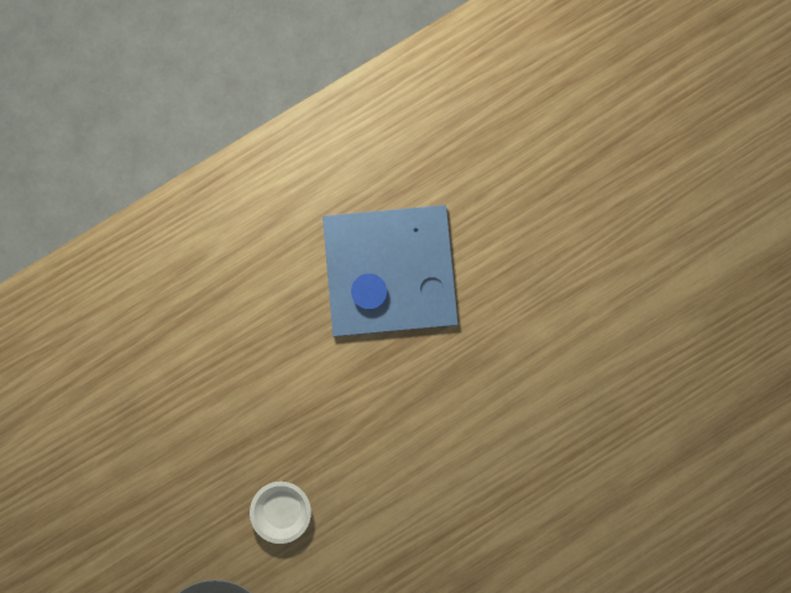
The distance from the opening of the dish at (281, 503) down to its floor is 1.1 cm.
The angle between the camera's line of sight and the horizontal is 86°.
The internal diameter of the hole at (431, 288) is 2.3 cm.
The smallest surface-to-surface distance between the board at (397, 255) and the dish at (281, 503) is 14.7 cm.
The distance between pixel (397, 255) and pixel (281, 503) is 26.9 cm.
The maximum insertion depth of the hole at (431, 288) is 0.4 cm.
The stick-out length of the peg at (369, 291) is 1.0 cm.
